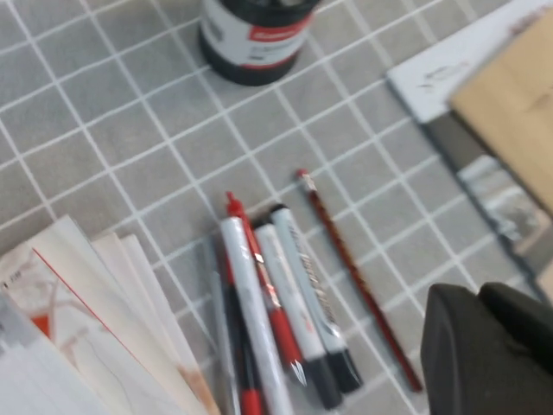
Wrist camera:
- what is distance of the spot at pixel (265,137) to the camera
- around 0.380 m
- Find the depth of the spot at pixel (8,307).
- around 0.325 m
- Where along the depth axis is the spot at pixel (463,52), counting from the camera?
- around 0.407 m
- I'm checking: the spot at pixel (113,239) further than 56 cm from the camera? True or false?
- false
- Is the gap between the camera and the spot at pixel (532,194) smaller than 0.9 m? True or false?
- true
